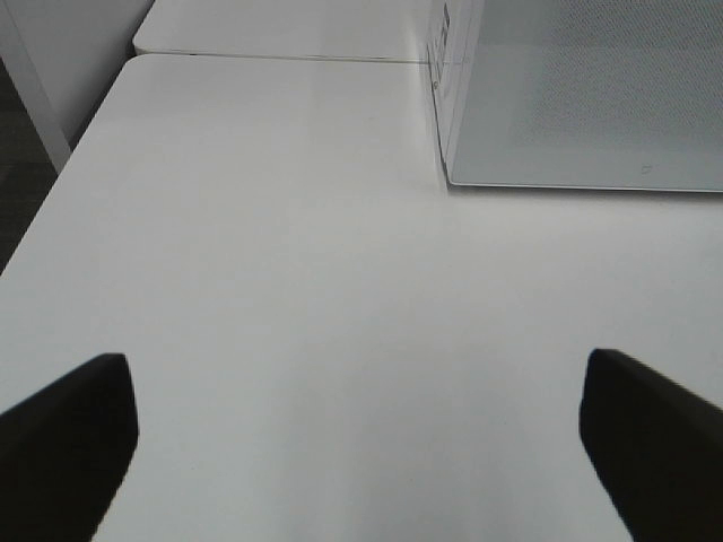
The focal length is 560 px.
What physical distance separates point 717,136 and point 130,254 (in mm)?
467

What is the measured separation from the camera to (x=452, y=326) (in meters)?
0.398

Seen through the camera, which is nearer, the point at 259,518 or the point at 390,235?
the point at 259,518

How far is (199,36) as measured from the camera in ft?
2.279

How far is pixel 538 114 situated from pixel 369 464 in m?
0.283

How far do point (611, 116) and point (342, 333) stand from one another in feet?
0.859

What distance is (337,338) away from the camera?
39.0cm

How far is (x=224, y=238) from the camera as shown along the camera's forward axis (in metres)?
0.455

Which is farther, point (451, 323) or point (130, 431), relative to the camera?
point (451, 323)

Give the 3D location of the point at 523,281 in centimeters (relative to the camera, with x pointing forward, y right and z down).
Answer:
(42.8, 12.6, 2.7)

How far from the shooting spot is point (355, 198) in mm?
491

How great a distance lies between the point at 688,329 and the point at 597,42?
209 mm

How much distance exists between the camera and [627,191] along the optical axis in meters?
0.492

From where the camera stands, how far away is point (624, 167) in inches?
18.24

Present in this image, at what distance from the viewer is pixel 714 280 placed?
42.2 centimetres

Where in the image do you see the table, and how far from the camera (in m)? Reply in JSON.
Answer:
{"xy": [282, 282], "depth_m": 0.423}

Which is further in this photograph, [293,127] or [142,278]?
[293,127]

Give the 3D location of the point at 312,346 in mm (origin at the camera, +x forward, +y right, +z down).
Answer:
(385, -33, 69)
